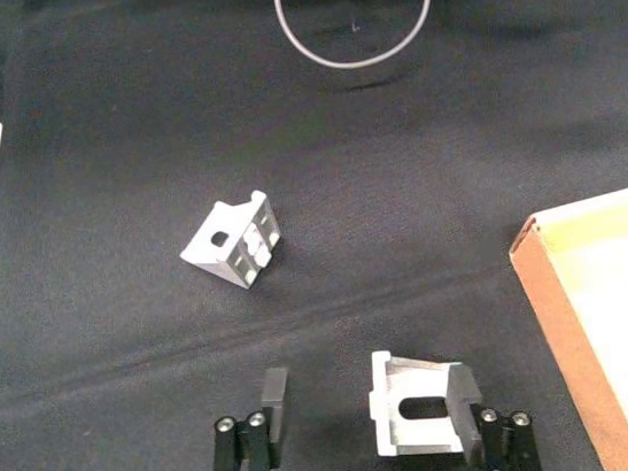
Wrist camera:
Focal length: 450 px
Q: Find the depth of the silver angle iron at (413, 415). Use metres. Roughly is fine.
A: 0.19 m.
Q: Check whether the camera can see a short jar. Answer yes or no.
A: No.
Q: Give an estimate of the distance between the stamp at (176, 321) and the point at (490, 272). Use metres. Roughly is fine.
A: Not visible.
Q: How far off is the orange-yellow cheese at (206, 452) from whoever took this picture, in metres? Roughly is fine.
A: No orange-yellow cheese in view.
